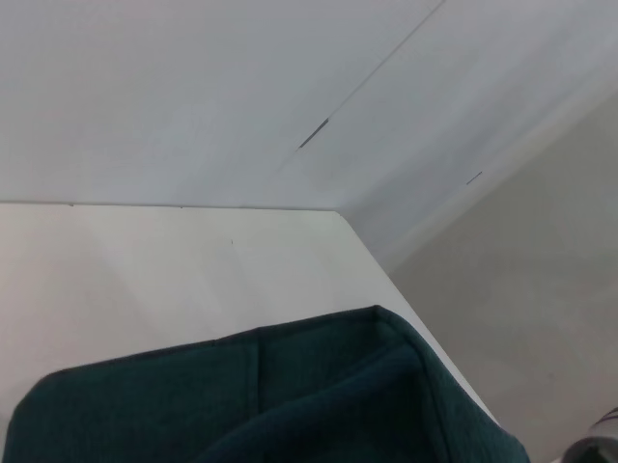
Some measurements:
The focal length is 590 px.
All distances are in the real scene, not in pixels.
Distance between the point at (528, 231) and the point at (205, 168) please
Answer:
I'd say 1.108 m.
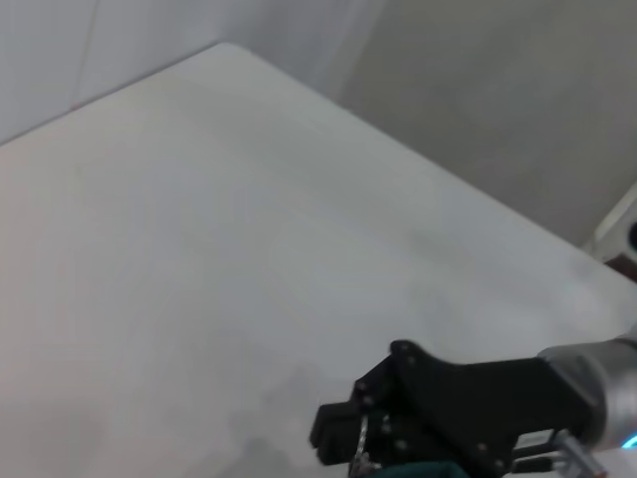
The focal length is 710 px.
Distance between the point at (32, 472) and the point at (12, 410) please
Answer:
I'd say 0.037 m.
